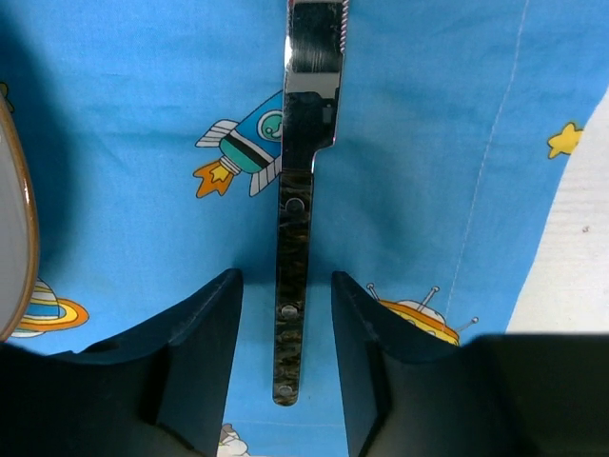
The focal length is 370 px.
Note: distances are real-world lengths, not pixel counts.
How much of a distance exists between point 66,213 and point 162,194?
38mm

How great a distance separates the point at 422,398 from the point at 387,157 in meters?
0.09

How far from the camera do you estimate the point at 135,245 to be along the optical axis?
5.59 inches

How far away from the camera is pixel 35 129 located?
121mm

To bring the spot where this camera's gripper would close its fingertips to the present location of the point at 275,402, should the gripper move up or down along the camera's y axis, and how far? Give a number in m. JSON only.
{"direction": "down", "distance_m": 0.065}

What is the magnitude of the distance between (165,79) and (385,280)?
10.7 centimetres

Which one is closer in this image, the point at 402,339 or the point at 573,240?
the point at 402,339

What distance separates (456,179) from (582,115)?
43 millimetres

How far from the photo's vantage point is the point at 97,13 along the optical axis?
0.345 feet

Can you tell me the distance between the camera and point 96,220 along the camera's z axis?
0.450 ft

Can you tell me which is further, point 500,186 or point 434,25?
point 500,186

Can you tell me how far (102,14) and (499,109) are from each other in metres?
0.12

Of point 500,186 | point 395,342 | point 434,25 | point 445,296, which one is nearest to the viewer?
point 395,342

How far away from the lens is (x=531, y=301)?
154mm

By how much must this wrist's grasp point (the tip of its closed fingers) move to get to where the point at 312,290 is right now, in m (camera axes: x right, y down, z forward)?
(0.010, 0.006, 0.002)

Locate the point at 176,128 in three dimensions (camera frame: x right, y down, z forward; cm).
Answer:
(-4.1, -3.5, 12.1)

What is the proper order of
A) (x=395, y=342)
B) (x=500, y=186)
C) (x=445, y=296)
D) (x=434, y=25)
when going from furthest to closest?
1. (x=445, y=296)
2. (x=500, y=186)
3. (x=434, y=25)
4. (x=395, y=342)

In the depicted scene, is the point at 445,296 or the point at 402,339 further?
the point at 445,296

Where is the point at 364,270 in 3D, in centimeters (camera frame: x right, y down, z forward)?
(2.5, 1.4, 14.7)

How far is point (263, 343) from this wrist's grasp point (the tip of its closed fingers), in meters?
0.04

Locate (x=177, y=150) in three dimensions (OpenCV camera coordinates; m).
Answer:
(-0.041, -0.028, 0.124)

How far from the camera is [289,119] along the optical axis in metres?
0.12

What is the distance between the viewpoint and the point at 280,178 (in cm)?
12.7

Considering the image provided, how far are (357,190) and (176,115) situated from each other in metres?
0.07

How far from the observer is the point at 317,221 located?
0.449 ft

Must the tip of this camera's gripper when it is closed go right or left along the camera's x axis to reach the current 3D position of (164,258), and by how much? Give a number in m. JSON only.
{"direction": "left", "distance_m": 0.048}

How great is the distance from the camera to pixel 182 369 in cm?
8.0
